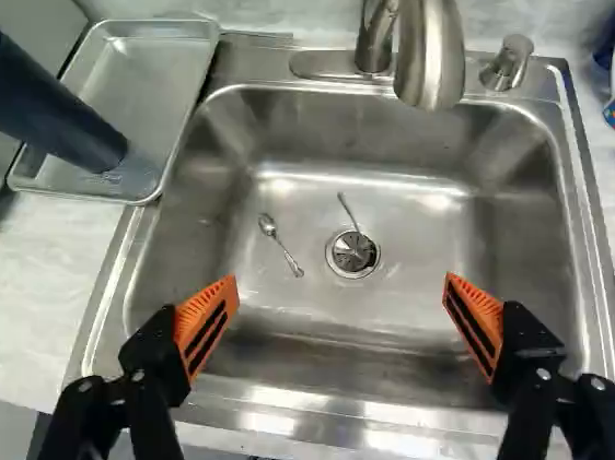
Q1. To approach the faucet handle from the side away from the tall dark blue cup, do I come in from the right or left, in the camera view? Return JSON.
A1. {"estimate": "right"}

Q2. Going by the picture, should the tall dark blue cup be shifted right or left to make it more off-centre? Return JSON.
A2. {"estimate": "left"}

Q3. If you cut the photo in half but wanted to keep the faucet handle, which half would you keep, left or right? Return JSON.
A3. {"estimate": "right"}

